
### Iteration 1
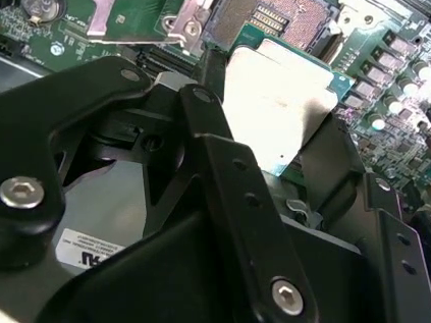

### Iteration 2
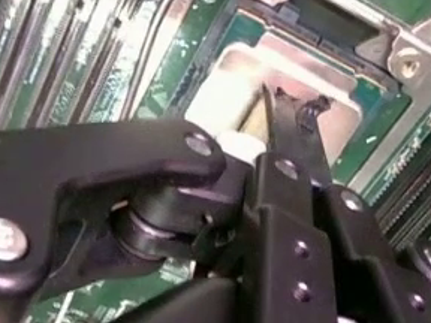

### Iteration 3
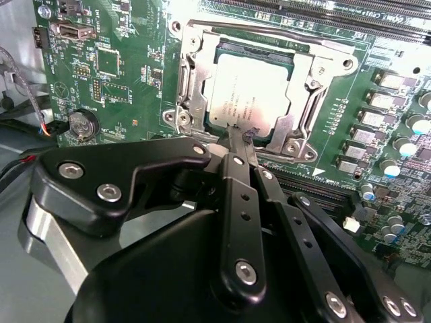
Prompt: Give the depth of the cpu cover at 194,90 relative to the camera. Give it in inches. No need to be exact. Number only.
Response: 6

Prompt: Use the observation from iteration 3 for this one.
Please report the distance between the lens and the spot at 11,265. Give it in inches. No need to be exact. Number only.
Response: 6

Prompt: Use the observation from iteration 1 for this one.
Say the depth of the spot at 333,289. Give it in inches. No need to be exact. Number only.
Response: 3

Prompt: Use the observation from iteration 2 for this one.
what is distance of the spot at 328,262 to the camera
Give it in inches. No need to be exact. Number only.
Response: 4

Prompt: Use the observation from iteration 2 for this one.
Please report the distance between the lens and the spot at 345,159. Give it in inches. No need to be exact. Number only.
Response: 7

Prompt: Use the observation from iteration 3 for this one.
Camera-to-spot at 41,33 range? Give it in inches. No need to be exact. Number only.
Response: 7

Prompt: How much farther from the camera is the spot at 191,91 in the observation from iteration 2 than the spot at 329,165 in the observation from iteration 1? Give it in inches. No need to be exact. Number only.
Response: 1

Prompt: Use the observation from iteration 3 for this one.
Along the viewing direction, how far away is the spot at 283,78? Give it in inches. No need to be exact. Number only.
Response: 6

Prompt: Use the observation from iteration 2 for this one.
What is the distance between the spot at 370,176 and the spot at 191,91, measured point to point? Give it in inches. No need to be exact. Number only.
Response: 2

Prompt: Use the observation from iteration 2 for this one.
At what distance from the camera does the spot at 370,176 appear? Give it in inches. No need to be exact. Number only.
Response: 7

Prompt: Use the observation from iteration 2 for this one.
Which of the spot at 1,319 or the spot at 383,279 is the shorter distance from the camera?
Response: spot at 1,319

